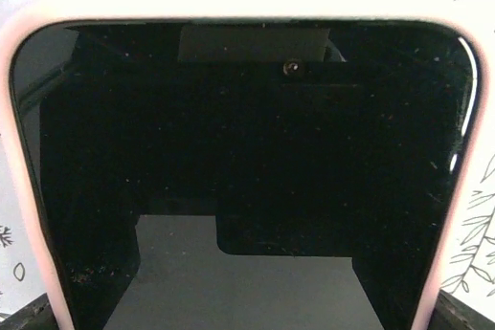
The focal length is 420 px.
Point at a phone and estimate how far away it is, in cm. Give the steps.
Position in the image: (262, 110)
Endpoints: (18, 190), (463, 188)
Apparent span = sqrt((463 - 18)^2 + (190 - 188)^2) = 445 px
Actual span ≈ 7.8 cm
Distance from the camera = focal length * actual span / apparent span = 420 * 7.8 / 445 = 7.4 cm
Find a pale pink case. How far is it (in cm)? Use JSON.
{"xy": [139, 3], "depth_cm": 6.2}
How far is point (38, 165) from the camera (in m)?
0.07
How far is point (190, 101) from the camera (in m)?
0.07
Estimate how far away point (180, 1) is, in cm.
6.2
